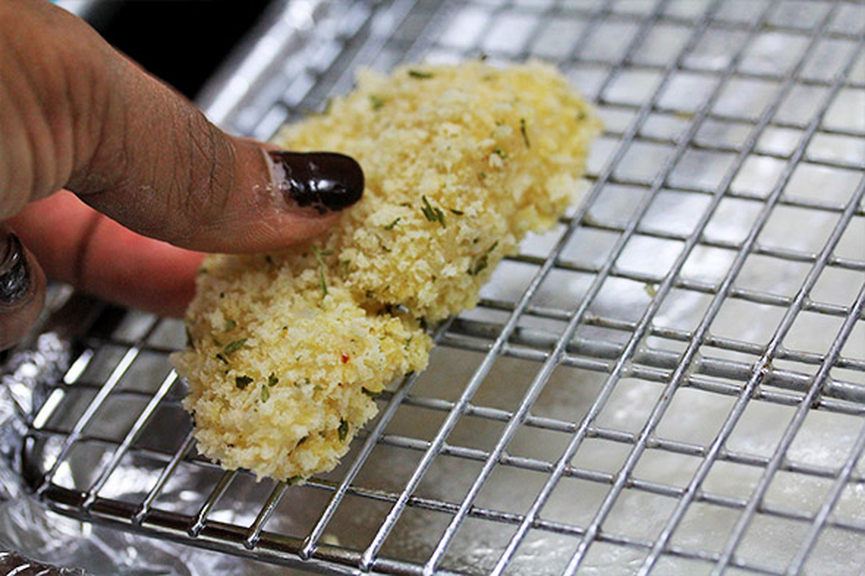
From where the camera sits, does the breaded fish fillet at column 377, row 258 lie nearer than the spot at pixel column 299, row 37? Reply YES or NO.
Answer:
YES
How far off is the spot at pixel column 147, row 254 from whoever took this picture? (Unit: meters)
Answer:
0.303
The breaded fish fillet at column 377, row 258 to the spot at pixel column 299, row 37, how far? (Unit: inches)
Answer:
4.5
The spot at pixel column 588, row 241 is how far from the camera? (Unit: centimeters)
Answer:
33.2
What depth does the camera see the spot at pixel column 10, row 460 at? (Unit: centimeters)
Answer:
29.9
